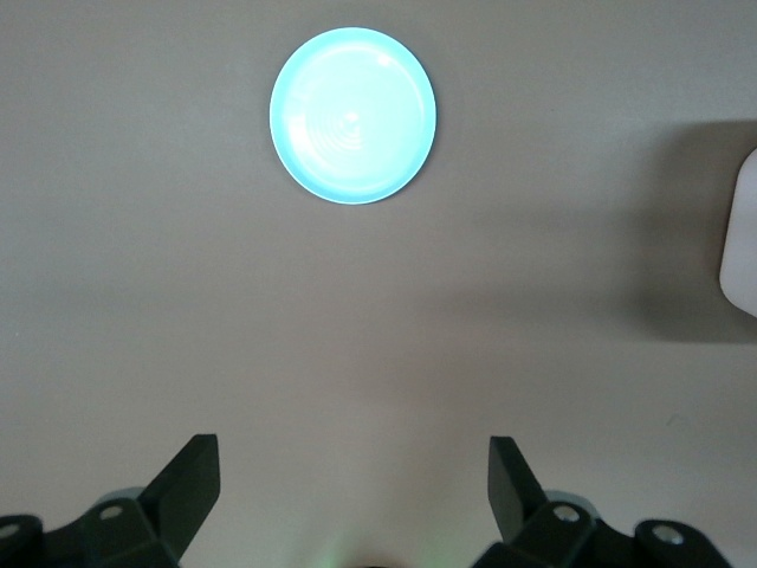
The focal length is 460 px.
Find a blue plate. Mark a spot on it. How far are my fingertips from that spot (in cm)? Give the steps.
Where the fingertips would meet: pixel (353, 462), depth ≈ 16.4 cm
Blue plate: pixel (353, 115), depth ≈ 51.7 cm
Forward = object depth - fingertip depth = 51.7 - 16.4 = 35.3 cm
Right of the fingertips ≈ -2.3 cm
Down from the fingertips ≈ -25.9 cm
Distance = √(forward² + right² + down²) = √(35.3² + (-2.3)² + (-25.9)²) = 43.8 cm
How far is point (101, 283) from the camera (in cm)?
59.6
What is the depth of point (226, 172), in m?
0.548
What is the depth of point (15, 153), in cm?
56.0
